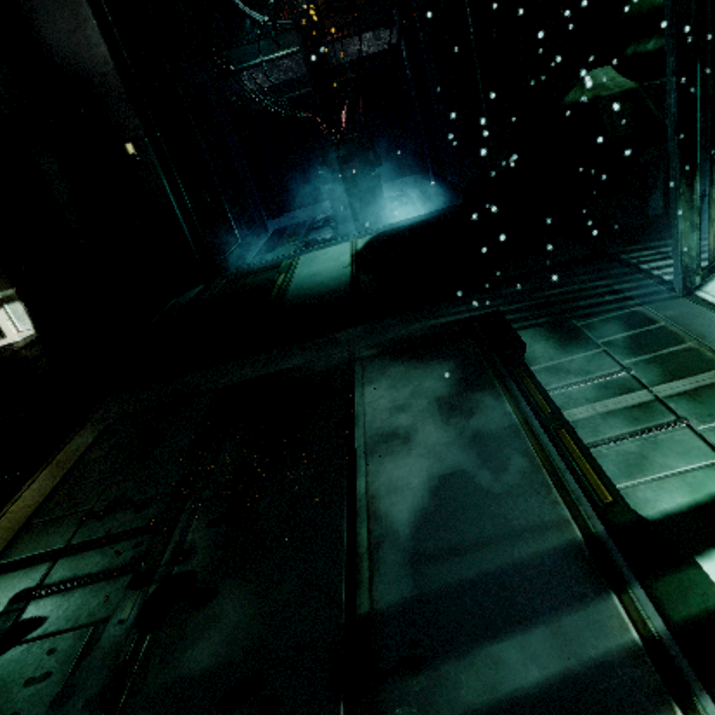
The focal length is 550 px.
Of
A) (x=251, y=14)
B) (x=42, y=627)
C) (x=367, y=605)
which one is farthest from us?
(x=251, y=14)

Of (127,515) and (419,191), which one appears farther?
(419,191)

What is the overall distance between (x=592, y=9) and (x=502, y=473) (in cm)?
624

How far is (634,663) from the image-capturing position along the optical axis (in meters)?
1.09

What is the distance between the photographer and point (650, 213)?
13.5 feet

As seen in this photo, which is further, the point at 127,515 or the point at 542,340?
the point at 542,340

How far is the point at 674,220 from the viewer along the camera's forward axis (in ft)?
8.55

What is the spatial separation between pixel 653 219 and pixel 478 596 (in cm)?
362

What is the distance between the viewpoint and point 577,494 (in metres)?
1.63

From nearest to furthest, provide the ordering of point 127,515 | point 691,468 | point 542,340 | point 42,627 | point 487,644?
point 487,644
point 691,468
point 42,627
point 127,515
point 542,340

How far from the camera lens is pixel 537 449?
190 cm

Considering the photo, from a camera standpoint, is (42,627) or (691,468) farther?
(42,627)

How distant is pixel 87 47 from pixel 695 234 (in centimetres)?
638

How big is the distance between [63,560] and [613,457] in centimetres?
211

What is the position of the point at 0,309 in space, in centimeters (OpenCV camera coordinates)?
(-440, -55, 738)

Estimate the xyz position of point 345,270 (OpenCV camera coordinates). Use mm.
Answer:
(-83, -787, 5358)

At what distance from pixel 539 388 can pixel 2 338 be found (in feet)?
24.5

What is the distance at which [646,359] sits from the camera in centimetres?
225

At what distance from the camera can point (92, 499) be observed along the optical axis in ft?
8.58

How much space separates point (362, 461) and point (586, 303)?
1625 millimetres

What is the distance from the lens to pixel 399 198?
9.71 meters

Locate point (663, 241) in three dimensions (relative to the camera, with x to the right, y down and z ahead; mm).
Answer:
(1991, -735, 3519)

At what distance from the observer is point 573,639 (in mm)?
1188
